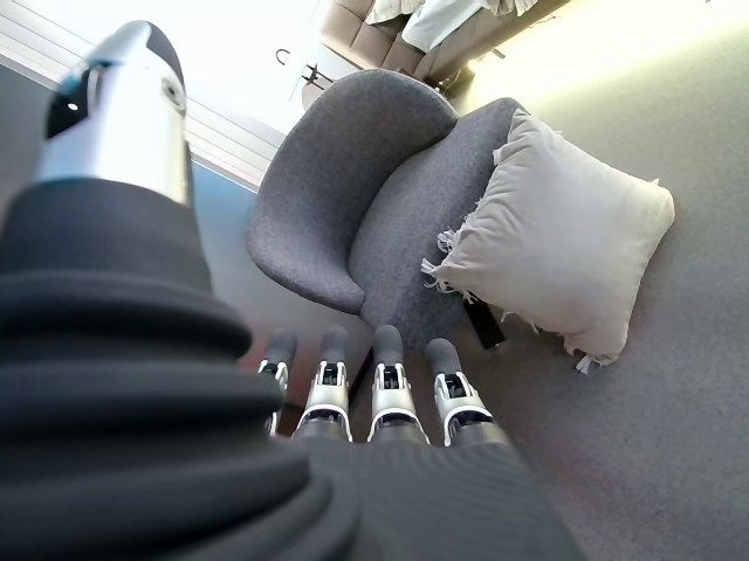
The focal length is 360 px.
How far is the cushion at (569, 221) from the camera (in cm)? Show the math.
Physical size ≈ 33.1 cm
Edge pixels: (519, 314), (602, 163)
Size in pixels = √((602 - 519)² + (314 - 163)²) = 172 px
Depth = focal length × physical size / size in pixels = 360 × 33.1 / 172 = 69.3 cm
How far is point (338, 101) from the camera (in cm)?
116.7
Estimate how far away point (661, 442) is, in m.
0.613
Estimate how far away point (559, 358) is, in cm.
82.9
